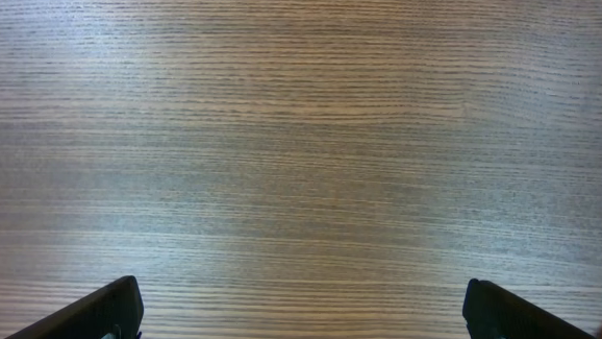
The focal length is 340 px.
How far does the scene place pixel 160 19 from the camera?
19.5cm

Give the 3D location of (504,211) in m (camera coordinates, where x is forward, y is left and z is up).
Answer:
(0.224, -0.138, -0.028)

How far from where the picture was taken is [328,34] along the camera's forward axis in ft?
0.63

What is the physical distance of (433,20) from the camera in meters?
0.19

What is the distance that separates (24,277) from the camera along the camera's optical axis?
0.26 metres

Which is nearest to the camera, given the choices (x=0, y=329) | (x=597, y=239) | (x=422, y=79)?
(x=422, y=79)

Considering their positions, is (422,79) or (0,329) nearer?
(422,79)

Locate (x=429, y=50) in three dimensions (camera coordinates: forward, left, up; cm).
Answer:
(19.3, -7.5, 6.9)

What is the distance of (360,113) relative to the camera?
20.7cm

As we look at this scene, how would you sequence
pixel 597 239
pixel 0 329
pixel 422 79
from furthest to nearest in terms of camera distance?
pixel 0 329 > pixel 597 239 > pixel 422 79

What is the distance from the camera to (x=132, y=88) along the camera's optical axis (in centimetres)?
20.9

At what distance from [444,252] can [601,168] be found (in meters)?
0.11

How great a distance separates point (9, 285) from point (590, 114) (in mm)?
425

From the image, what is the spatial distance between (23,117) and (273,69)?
0.16 metres

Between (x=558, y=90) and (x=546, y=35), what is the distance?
0.110 ft

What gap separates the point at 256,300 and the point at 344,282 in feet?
0.23

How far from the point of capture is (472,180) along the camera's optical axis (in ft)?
0.72

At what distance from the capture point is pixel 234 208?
233mm

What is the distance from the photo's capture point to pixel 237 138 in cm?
21.6

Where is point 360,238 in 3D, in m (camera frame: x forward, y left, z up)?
(0.236, -0.042, -0.048)

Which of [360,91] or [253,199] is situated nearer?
[360,91]

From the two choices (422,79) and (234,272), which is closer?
(422,79)

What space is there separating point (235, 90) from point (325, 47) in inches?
2.33
